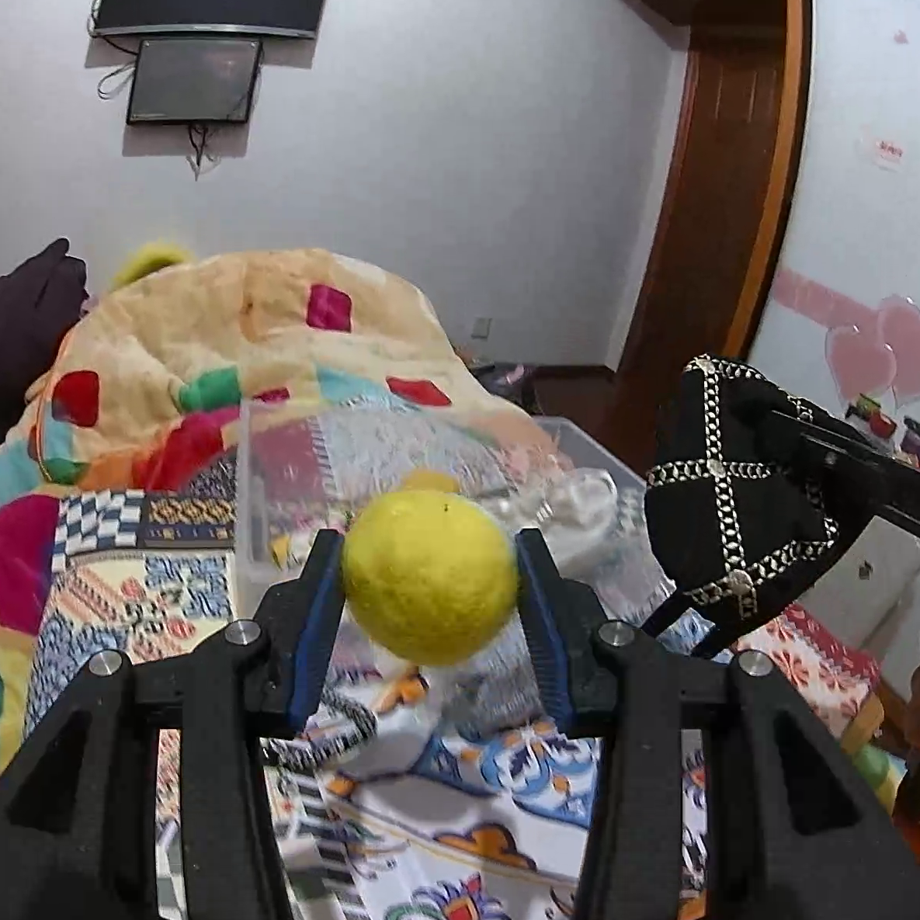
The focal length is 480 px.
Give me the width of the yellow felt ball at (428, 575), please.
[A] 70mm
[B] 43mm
[B]
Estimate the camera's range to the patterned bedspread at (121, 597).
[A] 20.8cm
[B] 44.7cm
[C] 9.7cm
[A]
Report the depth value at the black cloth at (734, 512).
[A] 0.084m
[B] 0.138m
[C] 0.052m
[B]
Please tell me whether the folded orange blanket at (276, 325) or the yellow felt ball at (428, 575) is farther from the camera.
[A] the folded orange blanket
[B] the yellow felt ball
[A]
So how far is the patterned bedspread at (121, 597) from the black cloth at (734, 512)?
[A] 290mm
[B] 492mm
[A]
